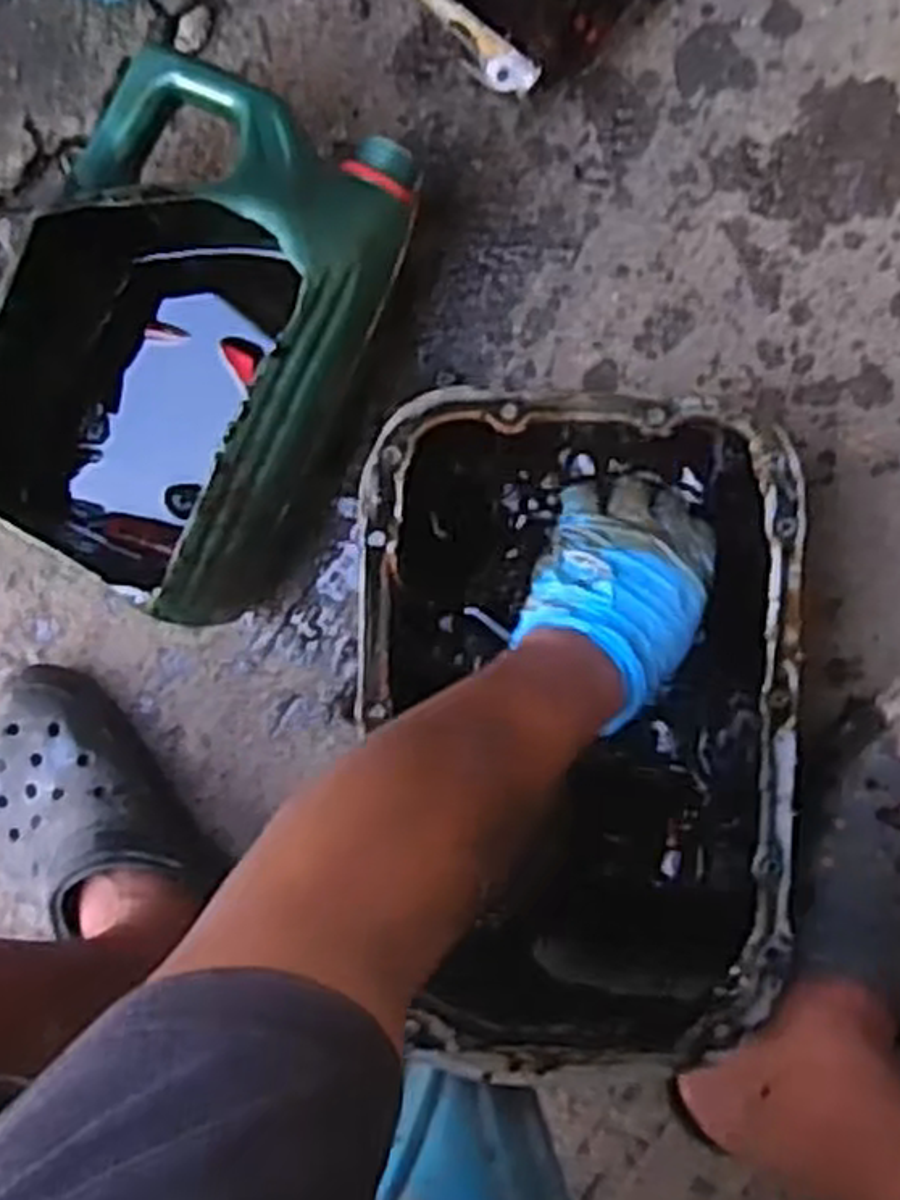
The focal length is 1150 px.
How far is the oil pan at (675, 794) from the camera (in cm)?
60.2
